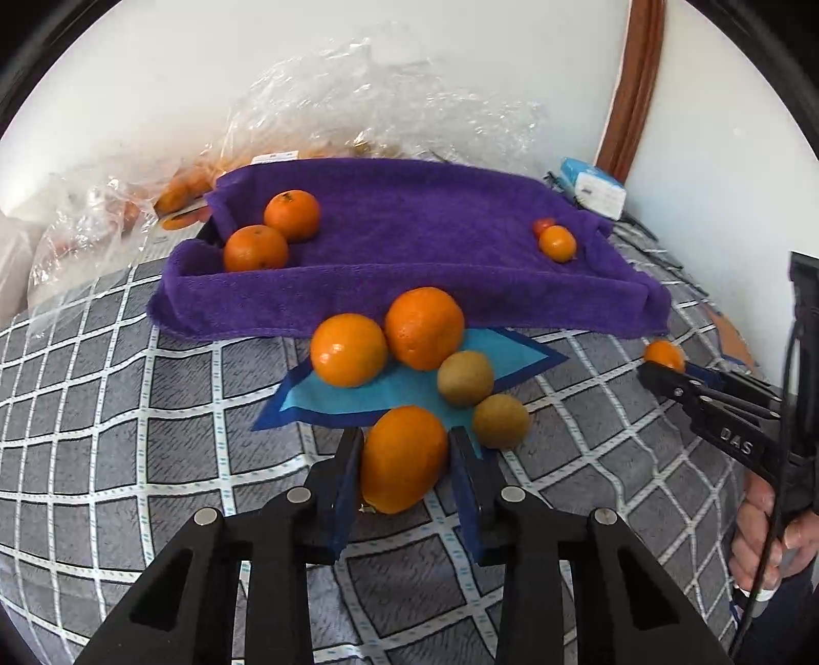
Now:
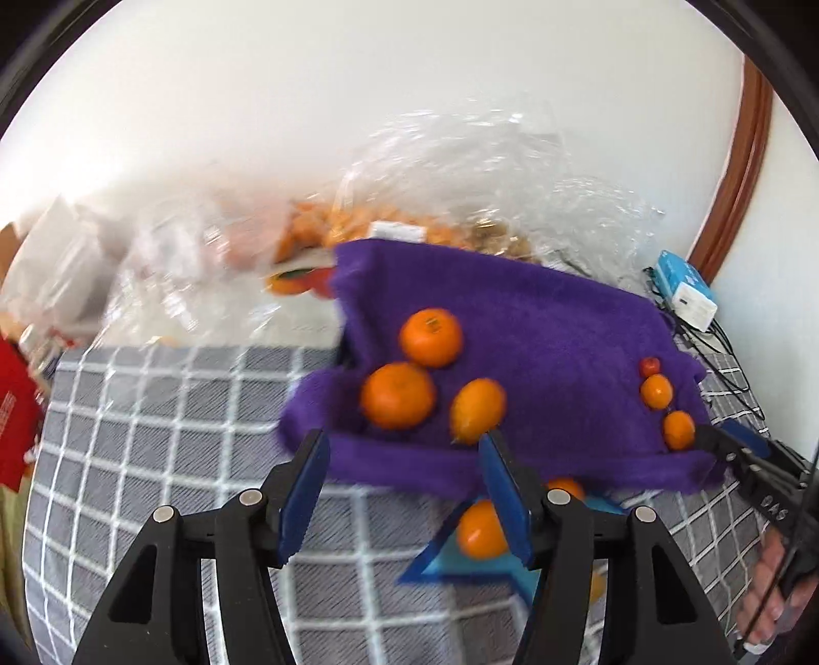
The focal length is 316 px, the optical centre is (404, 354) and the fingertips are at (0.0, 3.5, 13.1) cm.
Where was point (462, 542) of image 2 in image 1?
[319, 361]
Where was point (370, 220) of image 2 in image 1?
[251, 157]
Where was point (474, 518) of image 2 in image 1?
[335, 330]
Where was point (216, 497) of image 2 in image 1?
[100, 382]
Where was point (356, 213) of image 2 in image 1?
[239, 154]
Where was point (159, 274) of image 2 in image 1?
[73, 240]
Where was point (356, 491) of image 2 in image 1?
[216, 345]
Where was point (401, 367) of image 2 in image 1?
[256, 226]
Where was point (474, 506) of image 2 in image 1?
[335, 318]
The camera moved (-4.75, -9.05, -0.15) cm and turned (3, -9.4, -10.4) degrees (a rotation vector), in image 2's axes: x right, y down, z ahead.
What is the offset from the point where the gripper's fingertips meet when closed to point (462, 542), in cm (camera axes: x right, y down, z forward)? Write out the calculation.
In image 1: (319, 361)
Lens distortion: too large to triangulate
Estimated depth ≈ 14.0 cm
Right of the camera ≈ 3.0 cm
Down from the camera ≈ 9.7 cm
Offset = (right, down, depth) − fingertips = (3.0, 9.7, 14.0) − (0.0, 3.5, 13.1) = (3.0, 6.2, 0.9) cm
Between the fingers? no
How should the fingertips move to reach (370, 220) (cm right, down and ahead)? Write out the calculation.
In image 1: (251, 157)
Lens distortion: too large to triangulate
Estimated depth ≈ 31.0 cm
Right of the camera ≈ -3.6 cm
Down from the camera ≈ -14.2 cm
Offset = (right, down, depth) − fingertips = (-3.6, -14.2, 31.0) − (0.0, 3.5, 13.1) = (-3.6, -17.7, 17.9) cm
Between the fingers? no
